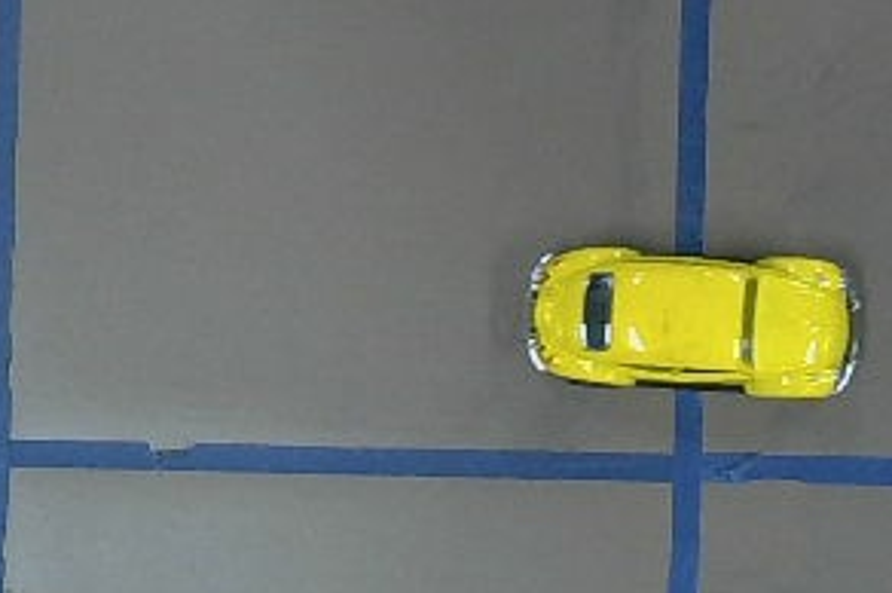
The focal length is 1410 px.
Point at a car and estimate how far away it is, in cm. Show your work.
Location: (624, 316)
Edges: (528, 314), (858, 330)
Span in the image = sqrt((858 - 528)^2 + (330 - 314)^2) = 330 px
Physical span ≈ 11.2 cm
Depth = focal length * physical span / span in the image = 1410 * 11.2 / 330 = 47.9 cm
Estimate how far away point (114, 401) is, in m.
0.51
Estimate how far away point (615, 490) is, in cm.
50.3
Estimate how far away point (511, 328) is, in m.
0.50
